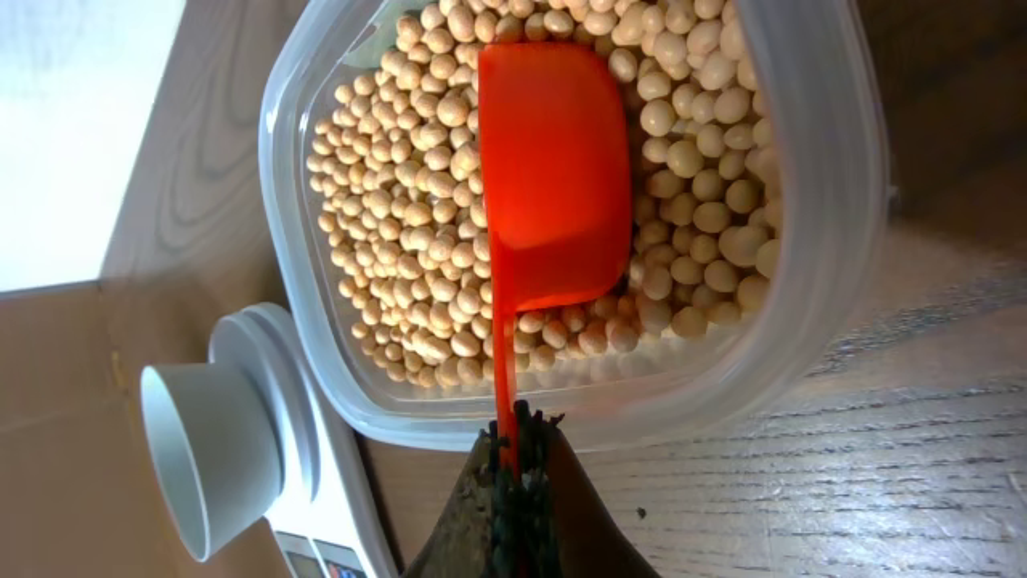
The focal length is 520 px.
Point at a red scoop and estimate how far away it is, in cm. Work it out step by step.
Position in the image: (552, 177)
Edge pixels: (491, 263), (627, 255)
Span in pixels = √((627 − 491)² + (263 − 255)²) = 136 px
True span ≈ 2.9 cm
Depth = focal length × true span ÷ span in pixels = 520 × 2.9 ÷ 136 = 11.1 cm
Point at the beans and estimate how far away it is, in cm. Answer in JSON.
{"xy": [401, 241], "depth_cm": 15.7}
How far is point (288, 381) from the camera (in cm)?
30.3
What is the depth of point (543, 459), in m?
0.078
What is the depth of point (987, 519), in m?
0.115
